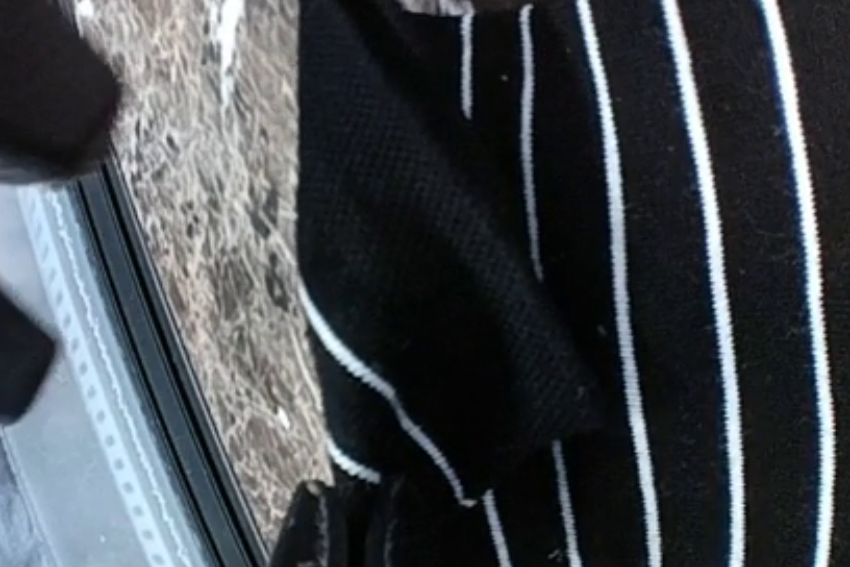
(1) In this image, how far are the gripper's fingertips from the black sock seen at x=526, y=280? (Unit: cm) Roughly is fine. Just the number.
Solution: 3
